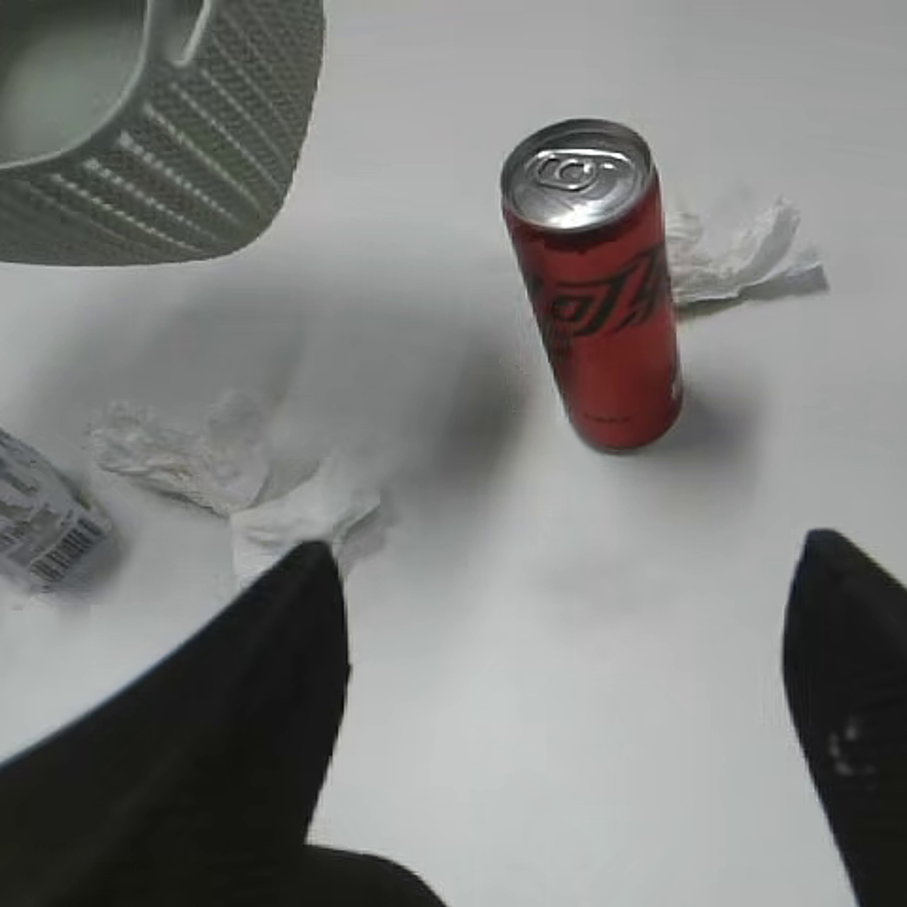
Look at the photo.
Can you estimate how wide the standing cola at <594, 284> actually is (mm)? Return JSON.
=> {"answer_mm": 53}
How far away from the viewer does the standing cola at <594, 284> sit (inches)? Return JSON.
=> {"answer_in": 12.6}
